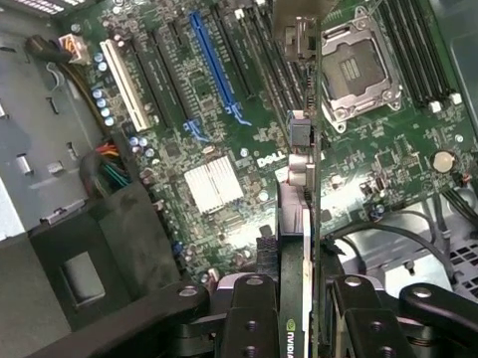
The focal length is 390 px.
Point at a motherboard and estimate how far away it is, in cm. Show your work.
Position in the image: (191, 76)
Edges: (127, 142), (435, 23)
Span in the image = √((435 - 127)² + (142 - 23)²) = 330 px
Actual span ≈ 30.6 cm
Distance from the camera = focal length · actual span / span in the image = 390 · 30.6 / 330 = 36.2 cm
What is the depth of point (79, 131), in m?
0.329
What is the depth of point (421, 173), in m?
0.375
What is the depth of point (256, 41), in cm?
35.9
